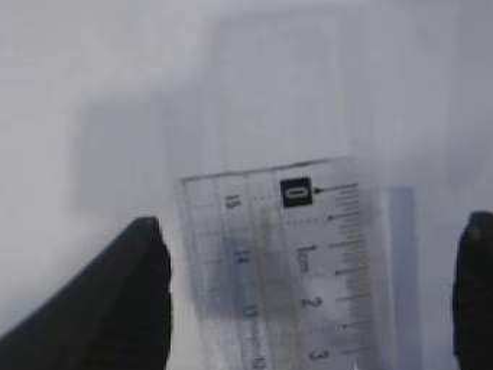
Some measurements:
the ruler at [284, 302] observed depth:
0.12 m
